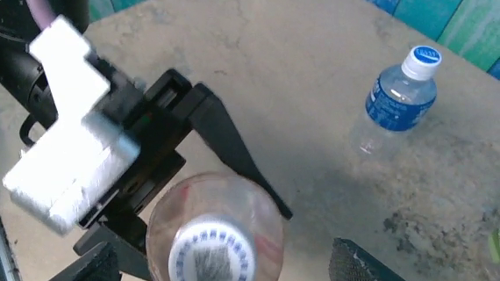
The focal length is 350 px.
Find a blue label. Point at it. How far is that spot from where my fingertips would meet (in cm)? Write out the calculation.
Where the fingertips would meet: pixel (224, 259), depth: about 9.6 cm
Blue label: pixel (397, 117), depth: about 37.3 cm
Ahead = object depth - fingertip depth = 37.3 - 9.6 = 27.7 cm
Right of the fingertips: about 19.3 cm
Down from the fingertips: about -6.0 cm
Total distance = sqrt(ahead^2 + right^2 + down^2) = sqrt(27.7^2 + 19.3^2 + (-6.0)^2) = 34.3 cm
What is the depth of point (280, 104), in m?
0.516
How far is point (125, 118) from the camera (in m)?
0.127
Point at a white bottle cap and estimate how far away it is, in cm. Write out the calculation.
Position in the image: (212, 258)
Edges: (168, 259), (255, 267)
Size in pixels = sqrt((255 - 168)^2 + (267 - 259)^2) = 87 px
Physical size: about 2.9 cm
Depth = focal length * physical size / size in pixels = 350 * 2.9 / 87 = 11.7 cm
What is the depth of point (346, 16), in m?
0.629
